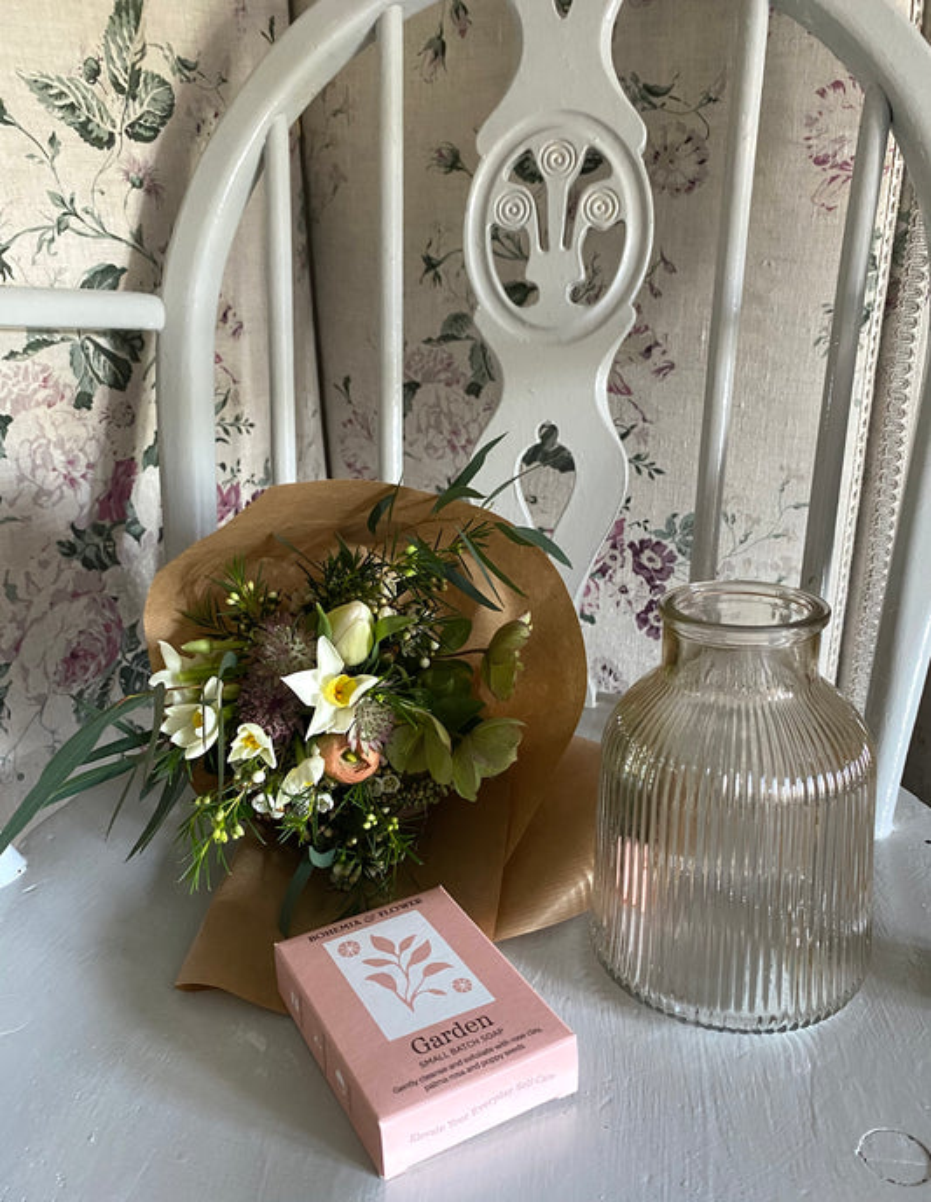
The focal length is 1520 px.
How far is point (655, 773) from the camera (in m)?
0.56
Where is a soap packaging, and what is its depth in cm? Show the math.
Position in the image: (421, 1028)
Edges: (285, 940), (537, 1105)
Span in pixels = √((537 − 285)² + (1105 − 940)²) = 301 px
Actual span ≈ 10.5 cm
Depth = focal length × actual span / span in pixels = 1520 × 10.5 / 301 = 53.0 cm
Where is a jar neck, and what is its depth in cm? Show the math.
Position in the image: (743, 626)
Edges: (664, 622), (821, 629)
Span in pixels = √((821 − 664)² + (629 − 622)²) = 157 px
Actual span ≈ 5.9 cm
Depth = focal length × actual span / span in pixels = 1520 × 5.9 / 157 = 57.1 cm
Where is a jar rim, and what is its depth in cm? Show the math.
Position in the image: (743, 600)
Edges: (661, 605), (830, 614)
Span in pixels = √((830 − 661)² + (614 − 605)²) = 169 px
Actual span ≈ 6.6 cm
Depth = focal length × actual span / span in pixels = 1520 × 6.6 / 169 = 59.4 cm
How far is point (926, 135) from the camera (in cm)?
65.9
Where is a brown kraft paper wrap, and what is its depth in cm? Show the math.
Position in the image: (460, 837)
Edges: (329, 481), (491, 937)
Span in pixels = √((491 − 329)² + (937 − 481)²) = 484 px
Actual span ≈ 20.7 cm
Depth = focal length × actual span / span in pixels = 1520 × 20.7 / 484 = 65.0 cm
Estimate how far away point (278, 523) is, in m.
0.66
